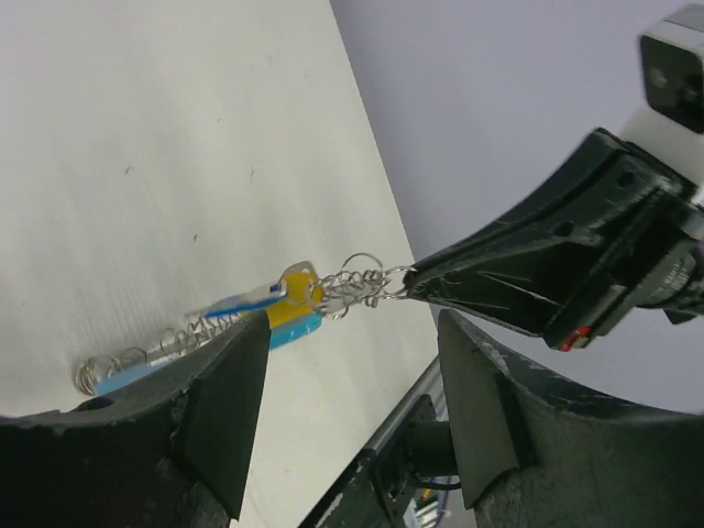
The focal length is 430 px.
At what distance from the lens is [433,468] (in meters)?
0.495

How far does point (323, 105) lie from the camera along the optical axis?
611mm

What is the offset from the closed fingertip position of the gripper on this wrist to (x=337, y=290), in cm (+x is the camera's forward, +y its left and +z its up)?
(5.9, 0.8, 0.6)

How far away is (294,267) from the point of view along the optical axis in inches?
17.32

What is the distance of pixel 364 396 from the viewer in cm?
49.3

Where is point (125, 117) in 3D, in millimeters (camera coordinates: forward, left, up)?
(315, 173, 108)

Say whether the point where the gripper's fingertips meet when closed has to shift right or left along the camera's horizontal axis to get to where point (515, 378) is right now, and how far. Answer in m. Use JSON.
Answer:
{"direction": "right", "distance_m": 0.034}

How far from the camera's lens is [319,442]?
40.2 centimetres

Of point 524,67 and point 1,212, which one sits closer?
point 1,212

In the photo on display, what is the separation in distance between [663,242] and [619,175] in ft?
0.124

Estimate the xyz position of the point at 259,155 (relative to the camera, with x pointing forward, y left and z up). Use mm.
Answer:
(445, 104, 112)

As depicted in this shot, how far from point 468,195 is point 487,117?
0.134 metres

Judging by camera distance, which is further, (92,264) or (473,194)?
(473,194)

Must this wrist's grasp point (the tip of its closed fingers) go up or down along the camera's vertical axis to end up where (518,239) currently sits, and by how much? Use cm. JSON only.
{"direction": "up", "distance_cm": 3.1}

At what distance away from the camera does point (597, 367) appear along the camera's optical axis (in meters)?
0.694

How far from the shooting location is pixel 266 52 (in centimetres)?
51.7

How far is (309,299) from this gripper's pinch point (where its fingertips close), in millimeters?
59

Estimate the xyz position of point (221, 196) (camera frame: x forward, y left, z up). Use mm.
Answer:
(380, 122, 59)

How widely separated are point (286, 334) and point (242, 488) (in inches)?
3.51

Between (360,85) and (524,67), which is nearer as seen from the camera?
(524,67)

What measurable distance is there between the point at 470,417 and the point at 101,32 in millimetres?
371

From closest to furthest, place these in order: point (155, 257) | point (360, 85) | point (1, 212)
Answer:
point (1, 212) → point (155, 257) → point (360, 85)

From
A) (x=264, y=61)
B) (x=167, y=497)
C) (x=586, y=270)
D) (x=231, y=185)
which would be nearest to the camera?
(x=167, y=497)

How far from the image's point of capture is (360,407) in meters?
0.479

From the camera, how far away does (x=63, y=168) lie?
0.264 metres

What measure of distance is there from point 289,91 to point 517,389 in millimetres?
529

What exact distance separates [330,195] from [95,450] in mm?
518
